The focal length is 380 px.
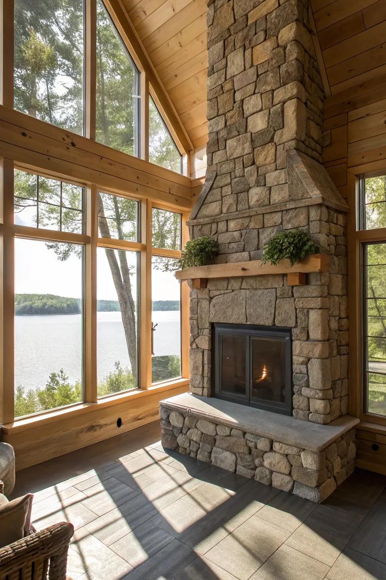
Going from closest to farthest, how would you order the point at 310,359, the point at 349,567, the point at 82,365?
the point at 349,567, the point at 310,359, the point at 82,365

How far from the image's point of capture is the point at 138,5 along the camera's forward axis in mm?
4971

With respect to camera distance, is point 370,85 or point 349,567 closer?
point 349,567

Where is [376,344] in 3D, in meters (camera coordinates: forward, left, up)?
(3.94, -1.83, -0.54)

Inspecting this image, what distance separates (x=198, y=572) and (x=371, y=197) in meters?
3.57

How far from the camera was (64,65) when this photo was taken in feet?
14.5

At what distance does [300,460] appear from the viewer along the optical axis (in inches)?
131

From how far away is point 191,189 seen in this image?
6.09 metres

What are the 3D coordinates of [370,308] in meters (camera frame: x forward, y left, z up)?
(3.97, -1.80, -0.18)

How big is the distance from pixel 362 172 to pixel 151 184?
9.10 ft

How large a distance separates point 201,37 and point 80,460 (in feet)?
17.6

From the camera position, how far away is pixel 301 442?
324cm

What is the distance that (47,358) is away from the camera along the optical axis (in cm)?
422

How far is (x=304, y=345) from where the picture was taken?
145 inches

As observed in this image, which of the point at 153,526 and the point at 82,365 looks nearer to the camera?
the point at 153,526

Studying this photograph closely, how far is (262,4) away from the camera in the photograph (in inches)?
157

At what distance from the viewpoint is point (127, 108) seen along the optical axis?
5229 millimetres

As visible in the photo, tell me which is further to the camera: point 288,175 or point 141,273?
point 141,273

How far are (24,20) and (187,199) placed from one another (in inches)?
121

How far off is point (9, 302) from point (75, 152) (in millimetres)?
1889

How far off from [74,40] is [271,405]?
4.84 meters

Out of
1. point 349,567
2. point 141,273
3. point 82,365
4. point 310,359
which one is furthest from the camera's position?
point 141,273

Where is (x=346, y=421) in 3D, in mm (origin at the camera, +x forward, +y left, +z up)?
(3717, -1434, -1227)
